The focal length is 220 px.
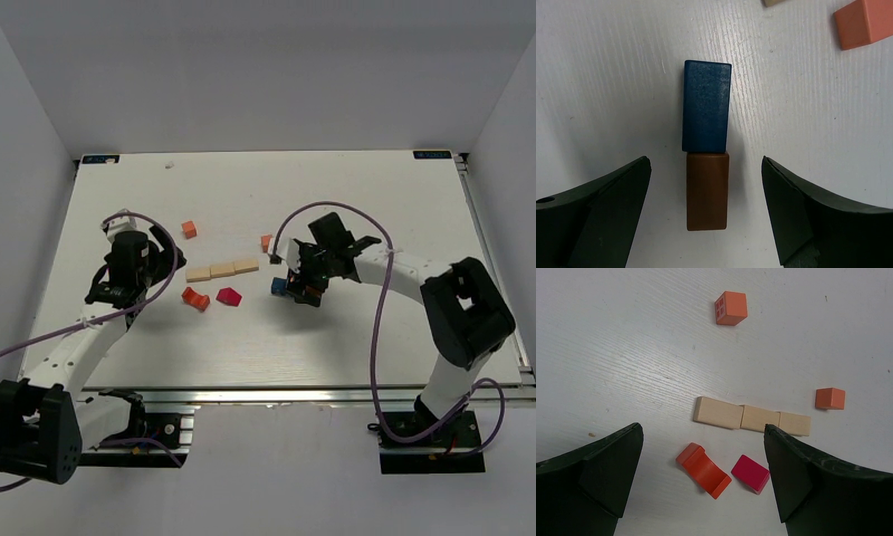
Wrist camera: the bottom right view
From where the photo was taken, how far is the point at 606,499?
0.099m

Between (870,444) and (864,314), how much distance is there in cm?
24.3

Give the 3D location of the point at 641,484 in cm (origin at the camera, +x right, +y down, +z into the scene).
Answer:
(-7.7, 9.0, 24.5)

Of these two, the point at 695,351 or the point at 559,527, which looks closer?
the point at 559,527

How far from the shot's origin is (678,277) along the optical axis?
0.267 meters

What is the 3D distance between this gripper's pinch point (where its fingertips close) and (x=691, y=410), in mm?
122

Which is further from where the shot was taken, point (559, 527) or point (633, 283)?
point (633, 283)

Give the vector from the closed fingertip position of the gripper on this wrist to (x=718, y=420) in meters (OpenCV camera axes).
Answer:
(0.016, 0.003, 0.119)

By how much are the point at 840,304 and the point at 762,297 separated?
16.8cm

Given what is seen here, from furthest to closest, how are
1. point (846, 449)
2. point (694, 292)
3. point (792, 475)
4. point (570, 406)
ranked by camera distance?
point (846, 449), point (694, 292), point (570, 406), point (792, 475)

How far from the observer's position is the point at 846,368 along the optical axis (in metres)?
0.382

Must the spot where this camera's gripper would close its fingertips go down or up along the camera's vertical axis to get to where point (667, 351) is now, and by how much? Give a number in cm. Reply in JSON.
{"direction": "up", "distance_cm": 8.0}

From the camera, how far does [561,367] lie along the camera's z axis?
218mm

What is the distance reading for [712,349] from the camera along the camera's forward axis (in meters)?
0.283

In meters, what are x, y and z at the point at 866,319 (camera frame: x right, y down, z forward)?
(0.292, -0.158, 0.406)

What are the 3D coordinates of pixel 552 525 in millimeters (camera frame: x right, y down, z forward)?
(-51, 39, 70)

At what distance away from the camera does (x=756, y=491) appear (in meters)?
0.277

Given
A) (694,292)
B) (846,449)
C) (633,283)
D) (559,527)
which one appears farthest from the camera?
(846,449)

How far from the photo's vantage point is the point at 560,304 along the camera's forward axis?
0.219m

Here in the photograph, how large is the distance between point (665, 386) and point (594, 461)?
17.5 cm

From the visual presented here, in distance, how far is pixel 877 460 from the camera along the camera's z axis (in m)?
0.409

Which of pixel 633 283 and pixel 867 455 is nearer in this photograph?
pixel 633 283

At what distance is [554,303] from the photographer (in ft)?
0.710

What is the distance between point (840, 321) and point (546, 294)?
0.426m

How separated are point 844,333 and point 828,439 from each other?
0.187m

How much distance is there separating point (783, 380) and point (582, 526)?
30.2cm

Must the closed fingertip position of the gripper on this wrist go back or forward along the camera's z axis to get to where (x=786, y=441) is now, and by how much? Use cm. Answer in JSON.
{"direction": "back", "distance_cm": 4.3}
